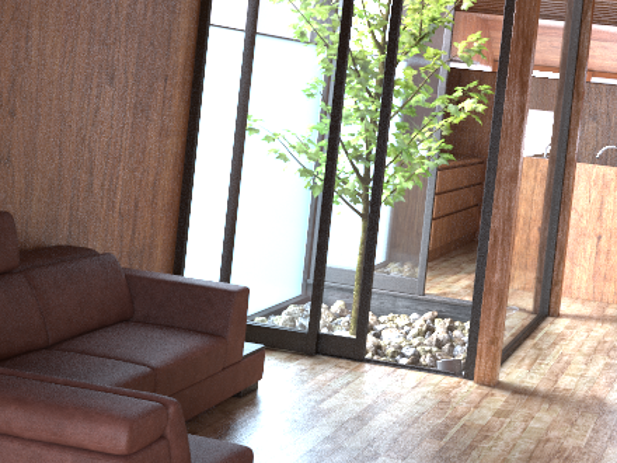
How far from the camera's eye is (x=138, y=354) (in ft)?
14.6

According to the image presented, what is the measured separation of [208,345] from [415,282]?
3430 millimetres

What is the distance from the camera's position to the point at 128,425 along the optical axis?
2.80 meters

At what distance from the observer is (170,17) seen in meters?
5.83

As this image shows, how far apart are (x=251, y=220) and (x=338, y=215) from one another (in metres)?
0.43

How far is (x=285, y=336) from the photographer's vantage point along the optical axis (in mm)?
6112

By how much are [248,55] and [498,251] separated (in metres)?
1.54

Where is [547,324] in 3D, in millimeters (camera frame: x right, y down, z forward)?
(1435, 564, 7432)

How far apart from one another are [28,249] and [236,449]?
1.83 metres

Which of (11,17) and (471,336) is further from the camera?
(471,336)

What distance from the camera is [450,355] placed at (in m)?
6.85

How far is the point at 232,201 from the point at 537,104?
168 centimetres

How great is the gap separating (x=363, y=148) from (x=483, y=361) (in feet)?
3.79

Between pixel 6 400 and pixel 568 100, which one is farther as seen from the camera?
pixel 568 100

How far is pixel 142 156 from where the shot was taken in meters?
5.78

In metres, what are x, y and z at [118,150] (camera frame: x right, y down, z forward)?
(-0.82, -0.36, 5.55)

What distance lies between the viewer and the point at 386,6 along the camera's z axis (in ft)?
19.2

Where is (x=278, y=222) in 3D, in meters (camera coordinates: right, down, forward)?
(-0.14, -0.05, 6.08)

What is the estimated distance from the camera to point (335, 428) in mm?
4875

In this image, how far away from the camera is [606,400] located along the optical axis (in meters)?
5.68

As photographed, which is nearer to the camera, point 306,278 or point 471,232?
point 306,278

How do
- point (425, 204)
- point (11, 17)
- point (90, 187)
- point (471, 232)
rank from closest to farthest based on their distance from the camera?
point (11, 17)
point (90, 187)
point (425, 204)
point (471, 232)

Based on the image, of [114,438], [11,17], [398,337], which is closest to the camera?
[114,438]
